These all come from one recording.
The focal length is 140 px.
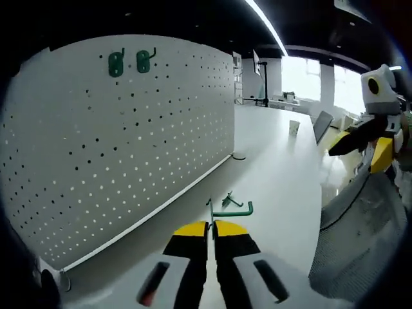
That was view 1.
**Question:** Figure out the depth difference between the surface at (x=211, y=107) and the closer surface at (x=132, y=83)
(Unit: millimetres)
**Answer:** 177

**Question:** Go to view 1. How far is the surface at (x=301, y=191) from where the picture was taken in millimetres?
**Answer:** 308

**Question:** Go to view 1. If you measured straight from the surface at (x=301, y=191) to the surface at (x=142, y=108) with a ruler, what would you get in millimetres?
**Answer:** 430

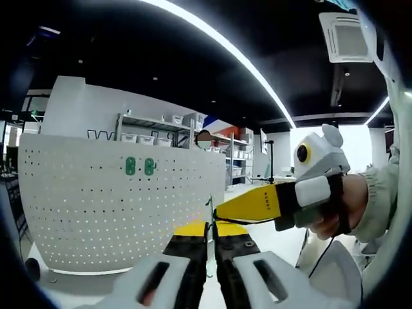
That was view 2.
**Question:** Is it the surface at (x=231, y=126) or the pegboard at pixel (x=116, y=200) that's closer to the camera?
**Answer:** pegboard at pixel (x=116, y=200)

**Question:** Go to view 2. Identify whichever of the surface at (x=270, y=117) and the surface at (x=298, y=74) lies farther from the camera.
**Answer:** surface at (x=270, y=117)

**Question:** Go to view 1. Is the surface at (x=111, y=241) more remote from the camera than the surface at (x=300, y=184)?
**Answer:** no

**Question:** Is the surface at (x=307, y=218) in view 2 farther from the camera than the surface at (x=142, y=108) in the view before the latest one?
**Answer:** no

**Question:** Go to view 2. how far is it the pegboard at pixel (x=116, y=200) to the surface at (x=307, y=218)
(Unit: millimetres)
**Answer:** 353

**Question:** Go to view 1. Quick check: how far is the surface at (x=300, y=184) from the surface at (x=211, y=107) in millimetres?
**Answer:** 343

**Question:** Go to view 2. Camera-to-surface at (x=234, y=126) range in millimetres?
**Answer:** 5227

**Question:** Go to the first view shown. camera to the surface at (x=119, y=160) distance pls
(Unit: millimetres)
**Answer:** 195

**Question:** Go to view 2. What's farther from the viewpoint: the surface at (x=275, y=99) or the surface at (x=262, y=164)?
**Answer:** surface at (x=262, y=164)

